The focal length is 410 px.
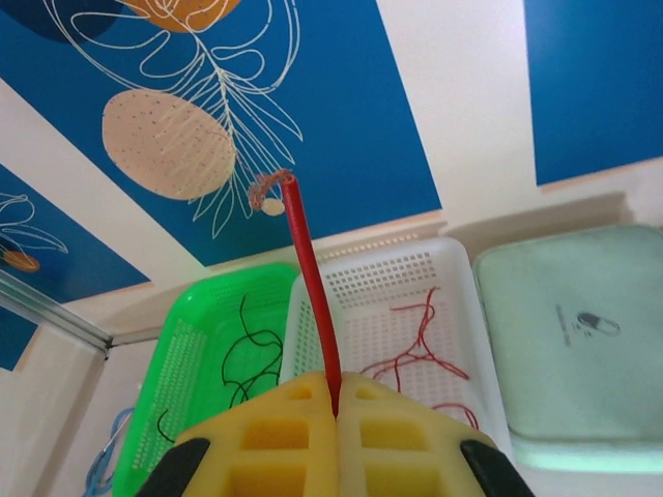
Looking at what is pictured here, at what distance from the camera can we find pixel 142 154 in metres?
0.53

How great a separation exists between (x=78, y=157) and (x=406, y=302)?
51.3cm

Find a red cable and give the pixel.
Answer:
[311, 280]

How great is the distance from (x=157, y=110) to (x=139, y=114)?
0.083ft

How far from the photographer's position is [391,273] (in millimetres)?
622

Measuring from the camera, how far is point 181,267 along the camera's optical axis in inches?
28.46

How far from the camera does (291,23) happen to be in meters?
0.40

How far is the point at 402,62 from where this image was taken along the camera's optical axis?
0.42 metres

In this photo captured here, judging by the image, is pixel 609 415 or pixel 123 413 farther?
pixel 123 413

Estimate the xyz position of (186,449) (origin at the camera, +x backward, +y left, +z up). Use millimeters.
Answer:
(-61, 22, -30)

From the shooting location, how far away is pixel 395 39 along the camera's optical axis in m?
0.40

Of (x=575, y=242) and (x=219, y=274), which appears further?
(x=219, y=274)

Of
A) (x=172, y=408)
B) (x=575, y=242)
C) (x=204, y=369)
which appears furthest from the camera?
(x=204, y=369)

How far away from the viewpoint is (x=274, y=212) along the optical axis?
0.60 m

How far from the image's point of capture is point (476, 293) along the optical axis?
499mm

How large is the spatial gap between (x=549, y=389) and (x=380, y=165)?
0.32m

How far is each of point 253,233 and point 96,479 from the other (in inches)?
19.85

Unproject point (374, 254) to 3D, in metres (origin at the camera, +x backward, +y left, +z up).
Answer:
(-0.607, -0.067, -0.008)
